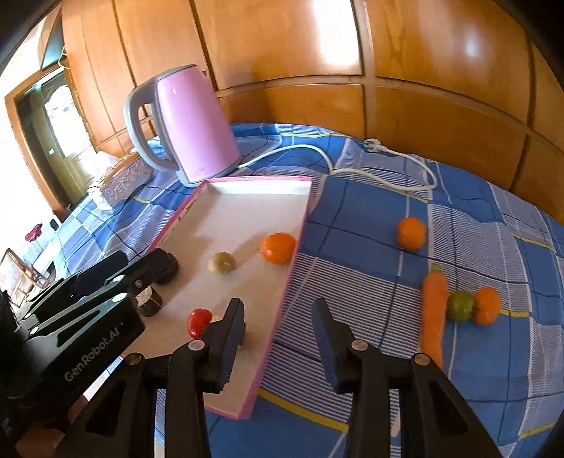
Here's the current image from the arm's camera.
Estimate depth: the surface at <301, 424>. Give it in centimetres. 12.6 cm
Is the surface at <101, 327> or the surface at <381, 276> the nearer one? the surface at <101, 327>
The surface at <313, 188> is less than 40 cm from camera, true? (yes/no) yes
